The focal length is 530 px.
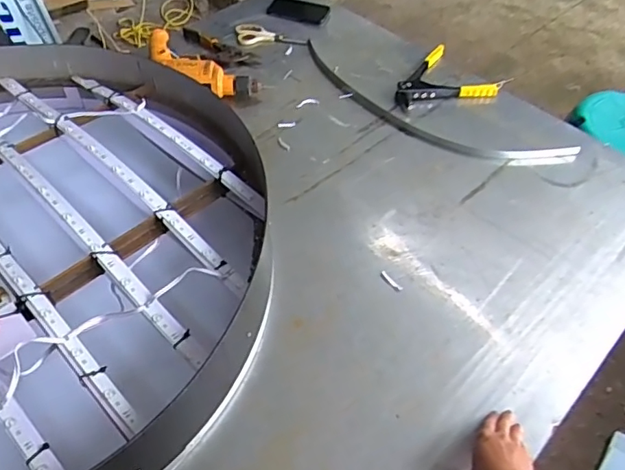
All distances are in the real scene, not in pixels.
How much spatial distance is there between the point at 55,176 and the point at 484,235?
0.85 m

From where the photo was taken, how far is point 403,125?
121.0 cm

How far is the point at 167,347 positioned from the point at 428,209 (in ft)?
1.86

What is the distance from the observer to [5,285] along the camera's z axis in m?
0.75

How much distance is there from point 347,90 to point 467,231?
18.81 inches

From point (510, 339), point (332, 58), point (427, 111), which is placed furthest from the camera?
point (332, 58)

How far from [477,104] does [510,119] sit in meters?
0.09

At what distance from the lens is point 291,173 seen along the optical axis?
1085mm

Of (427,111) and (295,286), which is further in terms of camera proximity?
(427,111)

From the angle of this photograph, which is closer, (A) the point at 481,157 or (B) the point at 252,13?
(A) the point at 481,157

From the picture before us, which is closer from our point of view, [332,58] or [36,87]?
[36,87]

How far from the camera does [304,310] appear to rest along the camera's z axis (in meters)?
0.88

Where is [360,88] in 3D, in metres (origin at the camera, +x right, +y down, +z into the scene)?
(0.119, -0.364, 1.313)

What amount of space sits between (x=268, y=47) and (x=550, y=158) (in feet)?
2.47

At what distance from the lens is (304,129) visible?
120.4cm

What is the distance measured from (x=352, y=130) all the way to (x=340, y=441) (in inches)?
27.54

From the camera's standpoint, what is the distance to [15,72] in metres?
1.10

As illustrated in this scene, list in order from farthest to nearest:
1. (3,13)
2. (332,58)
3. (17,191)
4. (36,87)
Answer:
(3,13) > (332,58) > (36,87) > (17,191)

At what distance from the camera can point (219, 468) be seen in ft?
2.29

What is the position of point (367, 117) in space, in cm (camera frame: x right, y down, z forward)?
(12.8, -27.3, 122.9)

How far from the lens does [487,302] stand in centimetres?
89.5

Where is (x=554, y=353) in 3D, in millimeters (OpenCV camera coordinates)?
(387, 189, 846)

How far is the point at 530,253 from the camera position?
1001mm
